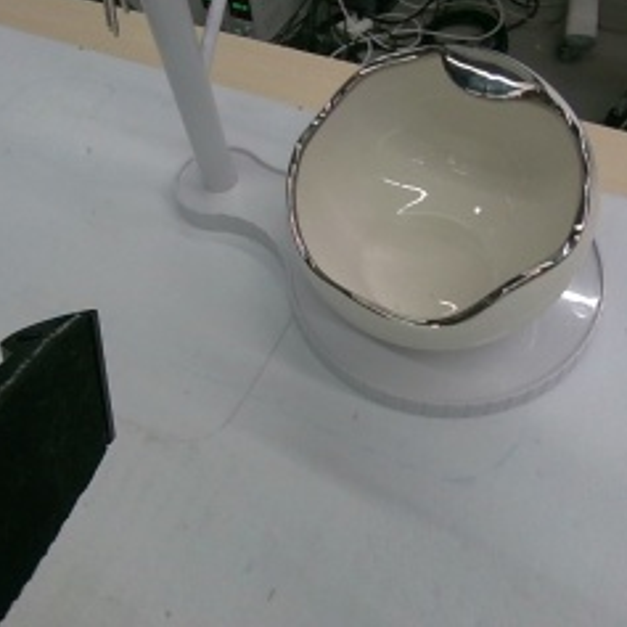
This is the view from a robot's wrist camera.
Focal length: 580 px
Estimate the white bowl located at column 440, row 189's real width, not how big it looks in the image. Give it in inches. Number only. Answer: 4.8
